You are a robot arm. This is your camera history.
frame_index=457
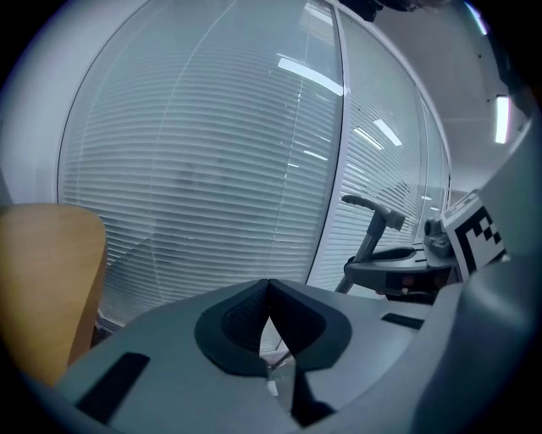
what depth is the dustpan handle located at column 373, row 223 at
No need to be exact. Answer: 13 centimetres from the camera.
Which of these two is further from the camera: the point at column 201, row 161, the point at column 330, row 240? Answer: I'd go with the point at column 330, row 240.
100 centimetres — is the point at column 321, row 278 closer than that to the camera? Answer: yes
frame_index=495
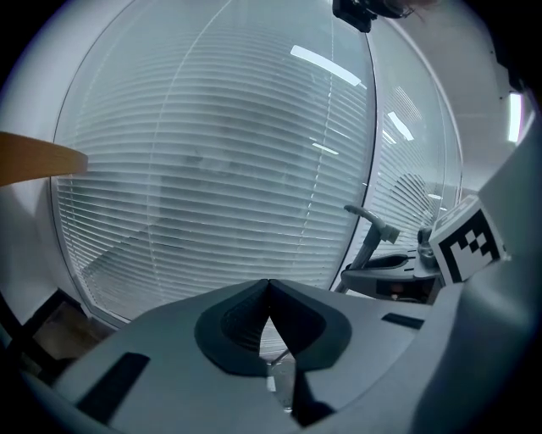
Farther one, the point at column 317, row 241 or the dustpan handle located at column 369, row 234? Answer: That would be the point at column 317, row 241.
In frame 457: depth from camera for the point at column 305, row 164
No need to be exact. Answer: I'd estimate 34 centimetres.
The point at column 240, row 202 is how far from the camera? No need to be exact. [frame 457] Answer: 31 centimetres, roughly.
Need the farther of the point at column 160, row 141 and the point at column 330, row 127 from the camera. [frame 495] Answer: The point at column 330, row 127 is deeper.
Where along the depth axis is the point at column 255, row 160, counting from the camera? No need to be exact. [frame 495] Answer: 23 centimetres from the camera.
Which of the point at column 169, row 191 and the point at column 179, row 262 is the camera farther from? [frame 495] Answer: The point at column 179, row 262 is more distant.
